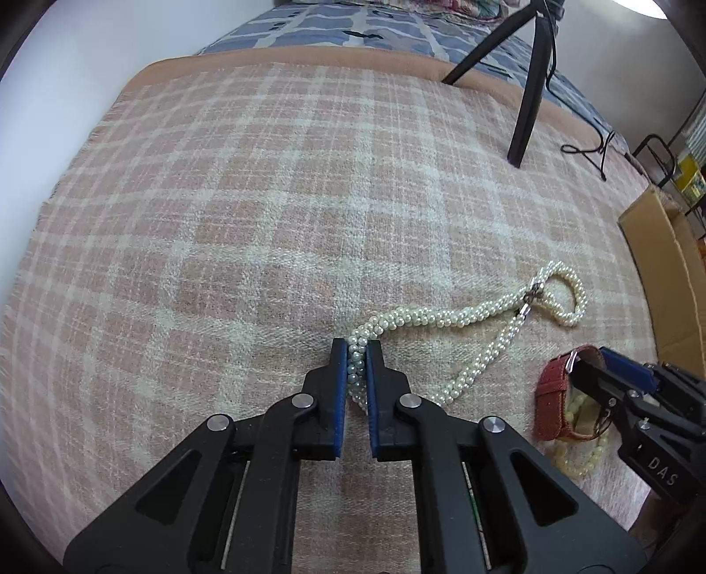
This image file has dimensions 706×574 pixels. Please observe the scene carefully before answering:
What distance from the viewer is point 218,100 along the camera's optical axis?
192 millimetres

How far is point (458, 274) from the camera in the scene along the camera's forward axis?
14.1 centimetres

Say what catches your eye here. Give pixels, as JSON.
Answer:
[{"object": "pearl necklace", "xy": [445, 318]}]

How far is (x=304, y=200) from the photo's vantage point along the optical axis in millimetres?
152

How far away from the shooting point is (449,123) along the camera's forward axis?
20.2 centimetres

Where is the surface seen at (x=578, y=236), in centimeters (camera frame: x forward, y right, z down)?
(16.6, 18.5, -3.4)

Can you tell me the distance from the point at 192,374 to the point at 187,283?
0.048 meters

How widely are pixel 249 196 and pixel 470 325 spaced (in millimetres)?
144

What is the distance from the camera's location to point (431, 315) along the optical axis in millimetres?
128

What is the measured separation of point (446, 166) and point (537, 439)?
187 millimetres

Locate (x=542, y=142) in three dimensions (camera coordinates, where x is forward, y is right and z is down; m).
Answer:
(0.217, 0.206, -0.148)

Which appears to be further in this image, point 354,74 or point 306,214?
point 354,74

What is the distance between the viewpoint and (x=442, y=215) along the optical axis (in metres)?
0.157

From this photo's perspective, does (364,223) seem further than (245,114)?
No

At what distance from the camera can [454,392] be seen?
0.376ft

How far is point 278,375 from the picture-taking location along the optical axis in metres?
0.113

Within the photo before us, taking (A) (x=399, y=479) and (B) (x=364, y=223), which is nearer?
(A) (x=399, y=479)

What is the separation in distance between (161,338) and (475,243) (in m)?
0.183
